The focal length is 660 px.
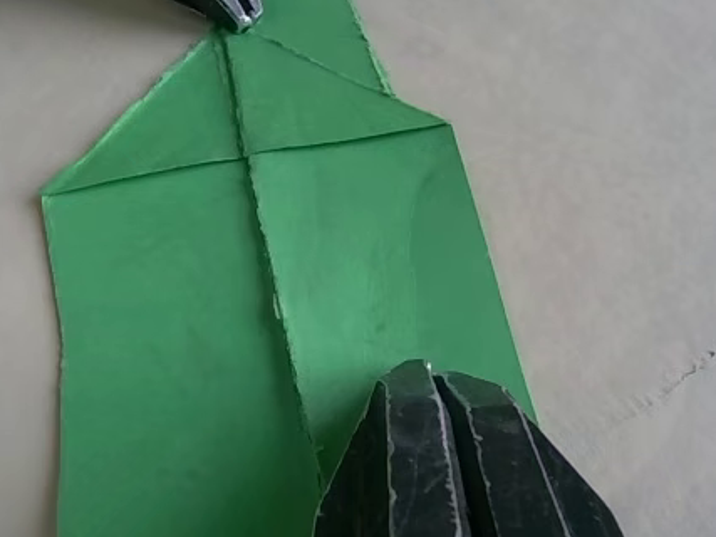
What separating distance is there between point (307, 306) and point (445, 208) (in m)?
0.03

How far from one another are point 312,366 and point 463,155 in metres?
0.05

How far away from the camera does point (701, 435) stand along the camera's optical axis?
0.331 feet

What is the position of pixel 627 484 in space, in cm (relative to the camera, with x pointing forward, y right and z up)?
(9.8, 4.2, -3.3)

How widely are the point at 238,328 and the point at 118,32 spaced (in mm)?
77

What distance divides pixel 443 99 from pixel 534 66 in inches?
0.86

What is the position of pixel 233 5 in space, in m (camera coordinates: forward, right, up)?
(0.141, -0.026, 0.054)

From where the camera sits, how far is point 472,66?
0.14 metres

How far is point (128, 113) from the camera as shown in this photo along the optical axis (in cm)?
13.5

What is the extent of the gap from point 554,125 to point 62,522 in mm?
112

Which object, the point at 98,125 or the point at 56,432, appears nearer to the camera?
the point at 56,432

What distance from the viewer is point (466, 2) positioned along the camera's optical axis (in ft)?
0.48

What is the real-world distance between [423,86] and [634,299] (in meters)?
0.06

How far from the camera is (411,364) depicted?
9.6 centimetres

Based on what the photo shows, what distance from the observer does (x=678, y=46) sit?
0.14 m

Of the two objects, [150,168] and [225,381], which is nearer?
[225,381]

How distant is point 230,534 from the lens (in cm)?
9.5

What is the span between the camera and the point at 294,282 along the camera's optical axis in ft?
0.37

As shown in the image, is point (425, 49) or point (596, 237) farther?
point (425, 49)

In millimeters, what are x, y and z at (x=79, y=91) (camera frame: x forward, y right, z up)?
(138, -57, 36)

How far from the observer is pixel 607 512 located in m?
0.06
